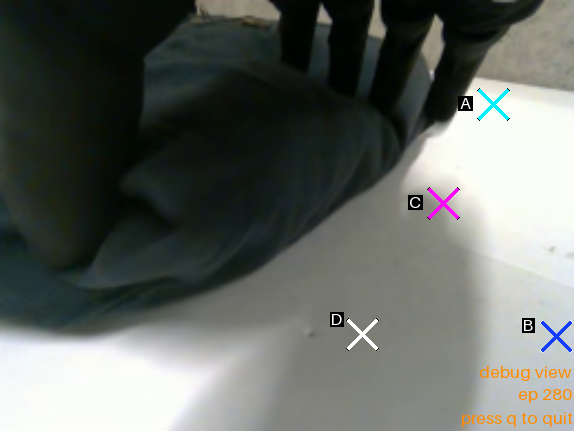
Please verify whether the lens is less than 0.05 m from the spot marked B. No.
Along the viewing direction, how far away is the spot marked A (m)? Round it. Estimated at 0.37 m.
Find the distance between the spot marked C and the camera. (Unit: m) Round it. It's 0.18 m away.
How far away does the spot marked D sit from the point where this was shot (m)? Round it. The camera is 0.11 m from the spot marked D.
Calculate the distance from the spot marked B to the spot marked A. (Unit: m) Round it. Estimated: 0.33 m.
